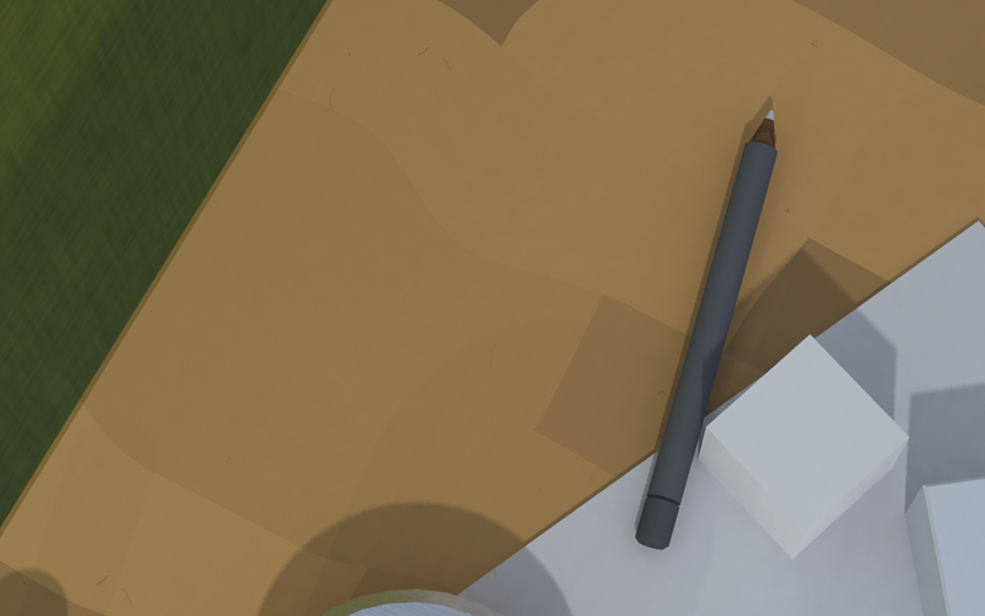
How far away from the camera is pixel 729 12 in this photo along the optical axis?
2.507 feet

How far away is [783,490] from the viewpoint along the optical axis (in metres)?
0.688

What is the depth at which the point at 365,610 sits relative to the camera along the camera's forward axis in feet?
2.238

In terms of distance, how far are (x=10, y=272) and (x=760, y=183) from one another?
1.652 feet

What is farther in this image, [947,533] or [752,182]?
[752,182]

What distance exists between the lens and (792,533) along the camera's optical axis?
27.48 inches

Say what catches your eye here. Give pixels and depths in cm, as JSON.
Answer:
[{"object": "pen", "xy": [708, 339], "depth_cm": 72.7}]

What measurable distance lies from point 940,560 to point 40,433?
0.716m

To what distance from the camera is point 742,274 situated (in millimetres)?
735

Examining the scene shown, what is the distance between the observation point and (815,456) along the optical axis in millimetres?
690

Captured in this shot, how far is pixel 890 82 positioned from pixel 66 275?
565 millimetres

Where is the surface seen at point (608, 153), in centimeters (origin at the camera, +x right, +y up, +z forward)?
(3.2, 4.2, 75.3)

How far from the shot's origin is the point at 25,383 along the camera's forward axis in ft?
4.129

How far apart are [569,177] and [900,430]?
4.74 inches

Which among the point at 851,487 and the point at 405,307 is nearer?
the point at 851,487

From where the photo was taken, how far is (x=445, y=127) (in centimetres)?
75.6

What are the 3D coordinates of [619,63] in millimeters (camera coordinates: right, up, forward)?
(35, 67, 761)

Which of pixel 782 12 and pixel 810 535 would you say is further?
pixel 782 12
